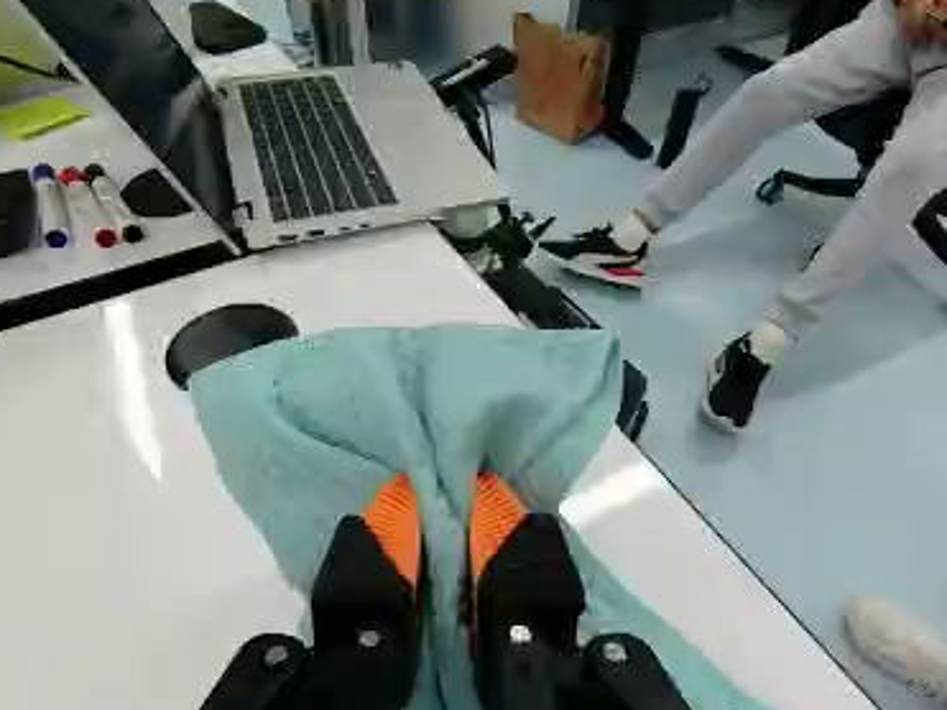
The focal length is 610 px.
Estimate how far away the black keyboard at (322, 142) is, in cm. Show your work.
Actual size ≈ 9.9 cm
Edges: (259, 159), (361, 133)
Size in pixels = √((361 - 259)² + (159 - 133)²) = 105 px
Distance = focal length · actual size / size in pixels = 610 · 9.9 / 105 = 57.5 cm
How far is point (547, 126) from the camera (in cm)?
219.6
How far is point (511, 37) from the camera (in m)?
2.306
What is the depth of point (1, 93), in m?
0.648
